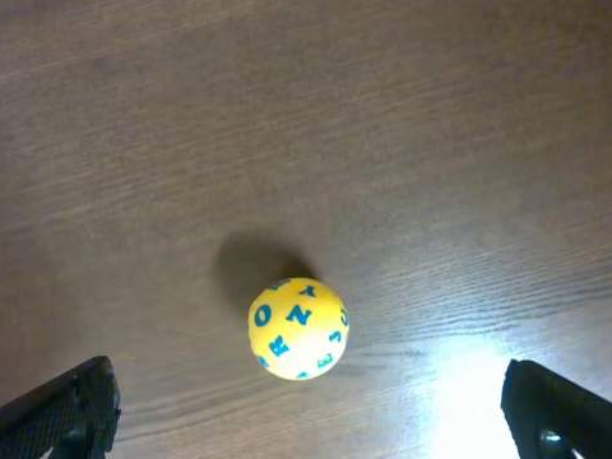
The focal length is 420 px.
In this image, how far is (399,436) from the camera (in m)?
0.33

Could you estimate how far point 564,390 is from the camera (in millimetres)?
75

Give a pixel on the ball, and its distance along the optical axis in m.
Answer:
(297,328), 0.246 m

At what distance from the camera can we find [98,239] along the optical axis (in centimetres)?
29.6

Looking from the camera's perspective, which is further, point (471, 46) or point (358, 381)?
point (358, 381)

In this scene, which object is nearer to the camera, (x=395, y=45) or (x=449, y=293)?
(x=395, y=45)

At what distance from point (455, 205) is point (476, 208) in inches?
0.63

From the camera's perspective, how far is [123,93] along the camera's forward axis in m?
0.28

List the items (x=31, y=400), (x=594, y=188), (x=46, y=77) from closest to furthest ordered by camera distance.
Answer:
1. (x=31, y=400)
2. (x=46, y=77)
3. (x=594, y=188)

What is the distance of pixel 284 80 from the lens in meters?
0.29

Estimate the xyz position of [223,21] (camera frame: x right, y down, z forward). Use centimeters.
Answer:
(-5.6, -14.2, 28.2)

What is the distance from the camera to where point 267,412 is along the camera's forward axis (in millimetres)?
318

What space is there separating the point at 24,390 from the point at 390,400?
0.27 m

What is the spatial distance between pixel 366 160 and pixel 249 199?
8.9cm

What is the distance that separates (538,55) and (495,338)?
215 mm

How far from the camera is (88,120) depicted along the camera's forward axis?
285 millimetres

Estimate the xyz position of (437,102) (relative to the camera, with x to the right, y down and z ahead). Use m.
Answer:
(0.095, -0.092, 0.295)

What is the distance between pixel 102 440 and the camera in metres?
0.09
